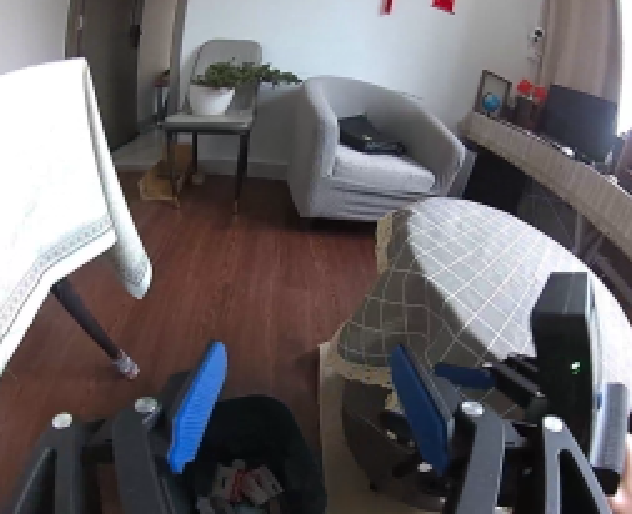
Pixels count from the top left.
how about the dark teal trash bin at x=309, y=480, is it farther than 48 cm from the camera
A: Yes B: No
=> B
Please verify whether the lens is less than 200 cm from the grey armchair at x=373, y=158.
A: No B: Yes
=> B
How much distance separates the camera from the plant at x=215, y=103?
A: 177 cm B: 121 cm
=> B
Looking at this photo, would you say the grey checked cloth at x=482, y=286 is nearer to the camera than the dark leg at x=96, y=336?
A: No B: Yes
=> B
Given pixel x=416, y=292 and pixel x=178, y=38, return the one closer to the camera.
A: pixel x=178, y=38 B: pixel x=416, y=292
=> B
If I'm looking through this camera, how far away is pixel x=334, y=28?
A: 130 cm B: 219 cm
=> A
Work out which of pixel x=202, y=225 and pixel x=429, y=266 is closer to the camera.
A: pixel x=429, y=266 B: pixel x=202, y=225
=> A
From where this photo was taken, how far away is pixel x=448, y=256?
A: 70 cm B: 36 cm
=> B
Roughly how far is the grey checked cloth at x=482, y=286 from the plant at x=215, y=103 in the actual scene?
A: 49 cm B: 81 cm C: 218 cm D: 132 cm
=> D
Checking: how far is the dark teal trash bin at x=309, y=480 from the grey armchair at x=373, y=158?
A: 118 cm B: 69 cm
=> A
